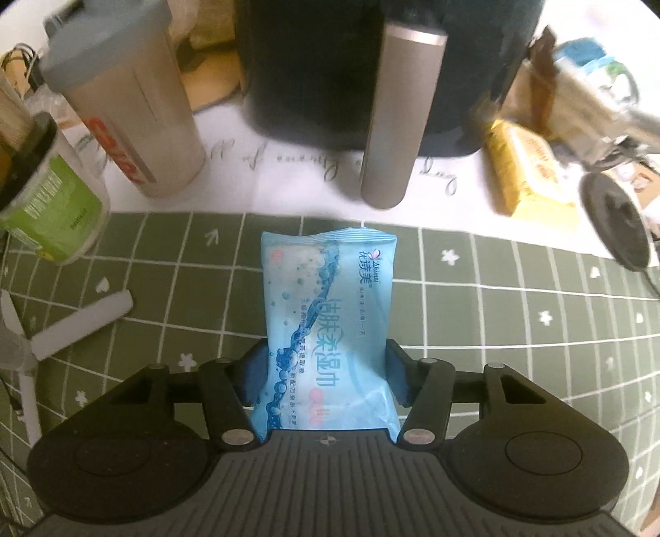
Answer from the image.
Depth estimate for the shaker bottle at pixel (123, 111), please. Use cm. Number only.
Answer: 14.0
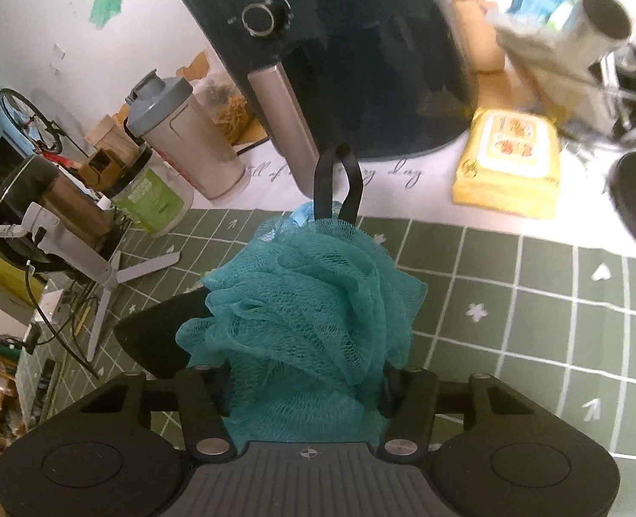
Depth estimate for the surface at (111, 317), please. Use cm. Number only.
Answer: 39.0
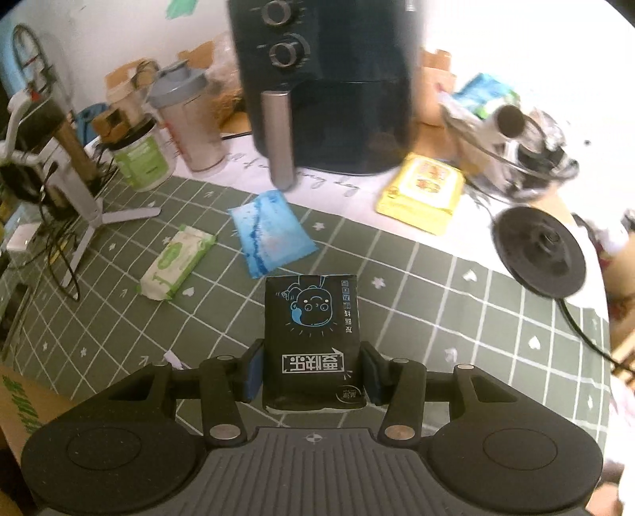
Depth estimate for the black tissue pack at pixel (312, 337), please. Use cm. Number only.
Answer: 13.3
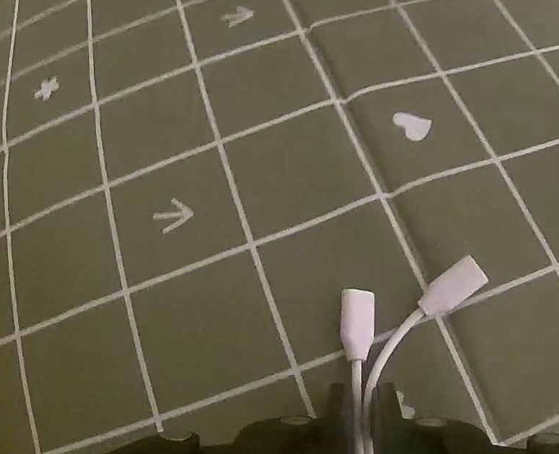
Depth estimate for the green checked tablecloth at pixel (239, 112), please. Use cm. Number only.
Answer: 22.3
